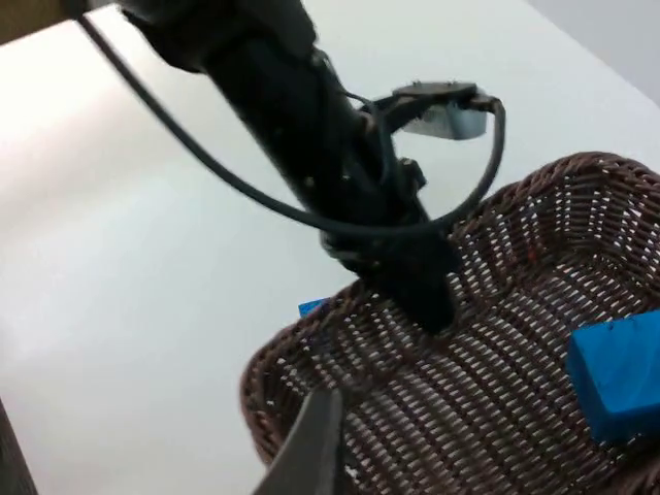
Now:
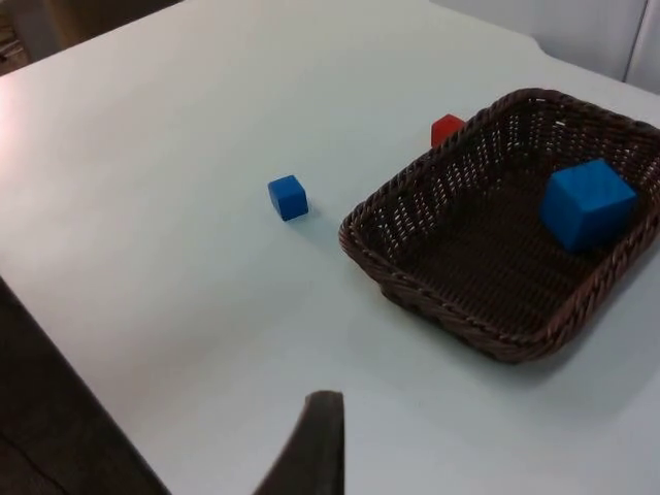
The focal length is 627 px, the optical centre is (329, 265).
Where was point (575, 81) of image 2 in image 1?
out of view
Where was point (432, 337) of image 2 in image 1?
out of view
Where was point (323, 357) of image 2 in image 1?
out of view
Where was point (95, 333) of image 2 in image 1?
[80, 480]
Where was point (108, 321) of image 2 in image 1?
[97, 465]
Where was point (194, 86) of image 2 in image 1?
hidden
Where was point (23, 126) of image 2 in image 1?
[40, 134]
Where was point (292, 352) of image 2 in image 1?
out of view
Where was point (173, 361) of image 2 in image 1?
out of view
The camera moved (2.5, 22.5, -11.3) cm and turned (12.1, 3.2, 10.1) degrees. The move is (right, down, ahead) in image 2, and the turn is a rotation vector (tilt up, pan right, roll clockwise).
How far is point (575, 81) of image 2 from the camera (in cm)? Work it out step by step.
Match in image 1: out of view, so can't triangulate
Estimated depth ~ 74.6 cm
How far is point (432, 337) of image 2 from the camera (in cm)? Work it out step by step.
Match in image 1: out of view, so can't triangulate
Estimated depth ~ 49.6 cm
